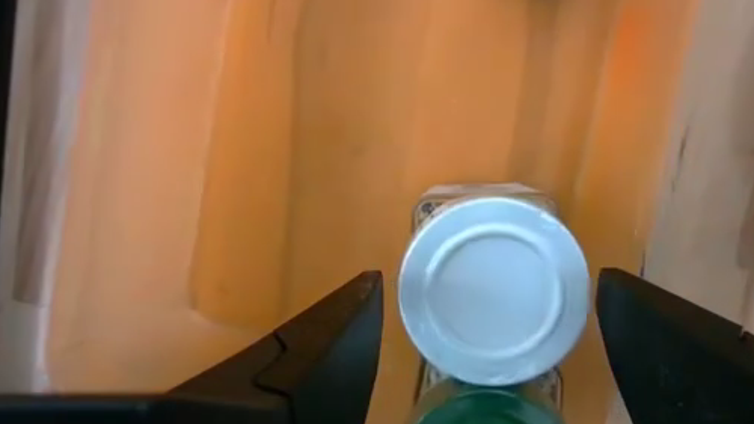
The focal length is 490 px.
side offset the white-lidded jar at (x=495, y=287): Right 1 mm
